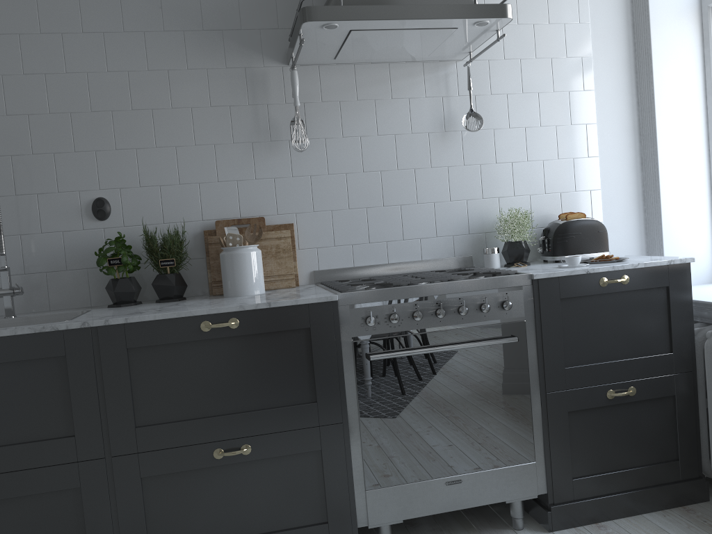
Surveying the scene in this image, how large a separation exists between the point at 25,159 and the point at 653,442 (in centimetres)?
288

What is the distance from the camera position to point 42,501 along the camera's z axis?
6.86ft

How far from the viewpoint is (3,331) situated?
203 centimetres

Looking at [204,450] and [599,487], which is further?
[599,487]

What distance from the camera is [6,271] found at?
2.47 metres

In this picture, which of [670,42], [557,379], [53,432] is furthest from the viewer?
[670,42]

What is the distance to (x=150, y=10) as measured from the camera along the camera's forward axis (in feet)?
8.78

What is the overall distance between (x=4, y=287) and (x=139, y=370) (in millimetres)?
790

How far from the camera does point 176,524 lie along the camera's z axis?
2.18 meters

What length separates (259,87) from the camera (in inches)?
109

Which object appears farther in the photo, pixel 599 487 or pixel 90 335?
pixel 599 487

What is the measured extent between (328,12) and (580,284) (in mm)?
1427

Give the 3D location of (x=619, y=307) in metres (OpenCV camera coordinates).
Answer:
(1.07, 0.17, 2.50)

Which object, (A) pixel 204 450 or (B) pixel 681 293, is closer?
(A) pixel 204 450

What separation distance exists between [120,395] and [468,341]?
1.28m

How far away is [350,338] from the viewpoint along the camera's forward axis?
7.49 ft

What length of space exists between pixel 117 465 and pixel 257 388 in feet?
1.77

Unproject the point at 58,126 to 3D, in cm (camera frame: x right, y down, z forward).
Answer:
(-127, -60, 262)

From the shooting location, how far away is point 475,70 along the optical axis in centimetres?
298

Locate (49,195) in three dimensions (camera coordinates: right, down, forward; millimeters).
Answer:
(-1302, -303, 2622)

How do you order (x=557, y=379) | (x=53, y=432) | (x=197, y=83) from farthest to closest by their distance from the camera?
(x=197, y=83) > (x=557, y=379) > (x=53, y=432)

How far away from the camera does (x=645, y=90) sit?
10.2 feet

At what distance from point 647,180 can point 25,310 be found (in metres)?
3.02
